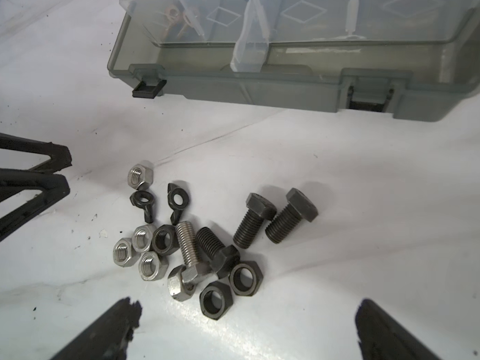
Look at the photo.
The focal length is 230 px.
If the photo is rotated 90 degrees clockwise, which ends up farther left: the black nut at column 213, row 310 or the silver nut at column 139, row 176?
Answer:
the black nut
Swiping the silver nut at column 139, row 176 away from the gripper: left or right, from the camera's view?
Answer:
left
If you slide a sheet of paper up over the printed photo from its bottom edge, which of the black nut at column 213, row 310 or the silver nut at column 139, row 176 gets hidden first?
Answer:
the black nut
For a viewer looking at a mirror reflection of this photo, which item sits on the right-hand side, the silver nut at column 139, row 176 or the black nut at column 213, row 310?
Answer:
the silver nut
